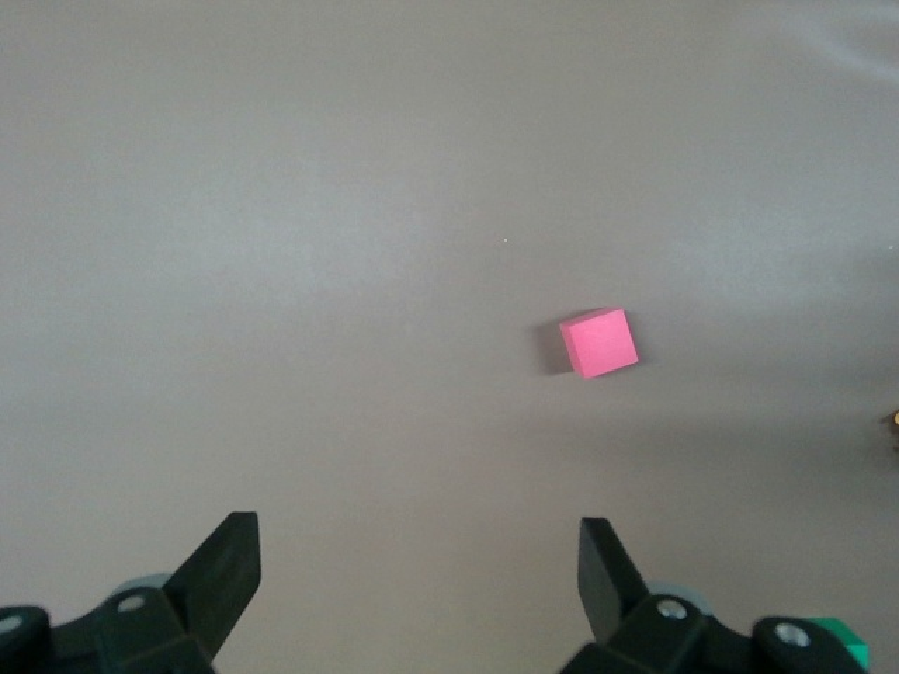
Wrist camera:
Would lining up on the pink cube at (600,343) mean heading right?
Yes.
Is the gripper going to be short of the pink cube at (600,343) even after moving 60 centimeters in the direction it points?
No.
